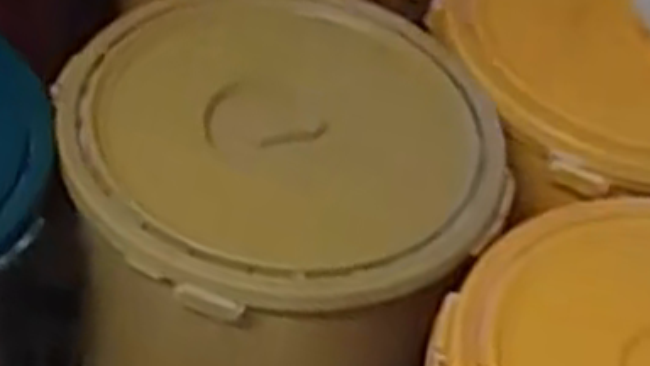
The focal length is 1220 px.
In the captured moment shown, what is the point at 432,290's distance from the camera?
1148 mm

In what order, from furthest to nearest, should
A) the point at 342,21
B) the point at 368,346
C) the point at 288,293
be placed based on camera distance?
the point at 342,21 > the point at 368,346 > the point at 288,293

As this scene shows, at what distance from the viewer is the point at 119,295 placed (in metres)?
1.306

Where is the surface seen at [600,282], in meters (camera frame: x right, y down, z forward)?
(0.245, 0.089, 1.122)

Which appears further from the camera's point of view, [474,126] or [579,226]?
[474,126]

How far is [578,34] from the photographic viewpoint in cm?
145.2

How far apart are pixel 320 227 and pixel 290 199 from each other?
40 millimetres

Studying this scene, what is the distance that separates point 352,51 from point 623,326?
46.5 cm

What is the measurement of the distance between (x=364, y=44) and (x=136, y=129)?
28.3cm

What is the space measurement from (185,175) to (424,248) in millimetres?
249

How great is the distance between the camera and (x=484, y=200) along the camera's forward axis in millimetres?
1217

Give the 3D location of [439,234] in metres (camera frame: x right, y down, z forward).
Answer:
(0.107, 0.049, 1.166)

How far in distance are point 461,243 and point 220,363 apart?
318 mm

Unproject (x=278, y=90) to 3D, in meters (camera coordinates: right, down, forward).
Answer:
(-0.048, -0.095, 1.264)

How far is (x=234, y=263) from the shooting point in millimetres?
1088

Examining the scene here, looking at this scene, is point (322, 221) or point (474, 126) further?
point (474, 126)

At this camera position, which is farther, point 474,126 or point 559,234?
point 474,126

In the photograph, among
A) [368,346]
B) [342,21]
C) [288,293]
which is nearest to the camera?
[288,293]

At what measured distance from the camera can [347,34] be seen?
1.388 metres

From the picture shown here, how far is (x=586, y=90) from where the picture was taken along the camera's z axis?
1.474m

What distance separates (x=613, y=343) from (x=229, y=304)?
341mm

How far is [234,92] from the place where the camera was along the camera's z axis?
4.094ft

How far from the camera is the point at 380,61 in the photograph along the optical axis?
138.5 cm
